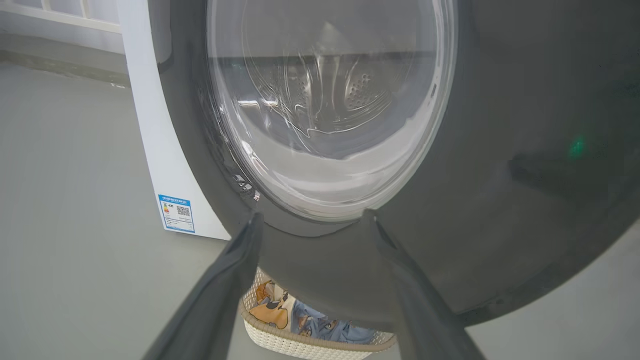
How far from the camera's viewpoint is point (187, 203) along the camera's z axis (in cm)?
51.8

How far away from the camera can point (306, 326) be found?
455mm

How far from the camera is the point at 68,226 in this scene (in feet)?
1.768

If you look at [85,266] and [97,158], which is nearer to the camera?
[85,266]

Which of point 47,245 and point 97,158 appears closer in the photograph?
point 47,245

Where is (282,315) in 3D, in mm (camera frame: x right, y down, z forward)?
(-66, 255, 443)

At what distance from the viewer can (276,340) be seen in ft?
1.260

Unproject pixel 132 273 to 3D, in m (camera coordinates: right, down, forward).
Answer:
(-0.382, 0.206, 0.499)

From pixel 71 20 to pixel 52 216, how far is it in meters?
0.984

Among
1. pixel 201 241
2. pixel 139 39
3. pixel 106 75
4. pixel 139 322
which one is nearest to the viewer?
pixel 139 39

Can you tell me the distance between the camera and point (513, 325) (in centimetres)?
59.9

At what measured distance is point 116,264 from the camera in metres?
0.505

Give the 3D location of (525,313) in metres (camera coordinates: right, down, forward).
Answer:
(0.550, 0.372, 0.635)

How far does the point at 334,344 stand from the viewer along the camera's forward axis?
0.359 metres

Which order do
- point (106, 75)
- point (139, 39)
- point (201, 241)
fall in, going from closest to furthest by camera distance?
point (139, 39) < point (201, 241) < point (106, 75)

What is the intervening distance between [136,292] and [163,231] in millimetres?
151

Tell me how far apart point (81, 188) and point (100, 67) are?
2.318 feet

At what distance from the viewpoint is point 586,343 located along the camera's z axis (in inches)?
23.53

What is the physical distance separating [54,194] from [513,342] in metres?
1.175

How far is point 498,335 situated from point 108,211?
98.7cm

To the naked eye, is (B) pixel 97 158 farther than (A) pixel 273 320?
Yes

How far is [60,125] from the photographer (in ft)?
2.555

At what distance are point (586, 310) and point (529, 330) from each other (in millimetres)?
275
